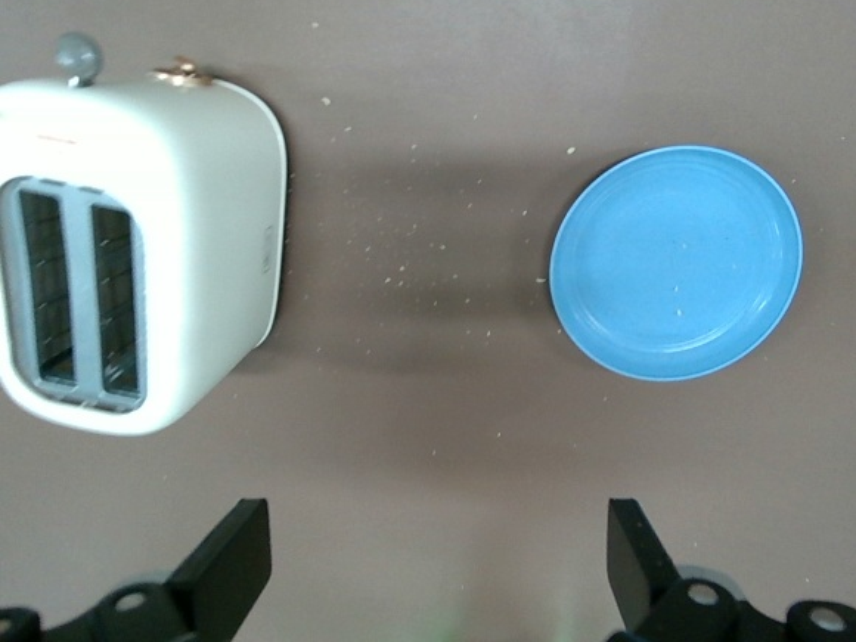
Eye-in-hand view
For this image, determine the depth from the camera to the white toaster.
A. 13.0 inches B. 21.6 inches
A. 13.0 inches
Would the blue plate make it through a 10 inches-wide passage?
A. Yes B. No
A. Yes
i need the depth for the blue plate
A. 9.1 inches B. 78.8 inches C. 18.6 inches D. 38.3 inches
C. 18.6 inches
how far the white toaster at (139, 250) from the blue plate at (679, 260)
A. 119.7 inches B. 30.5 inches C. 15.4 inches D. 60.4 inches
C. 15.4 inches
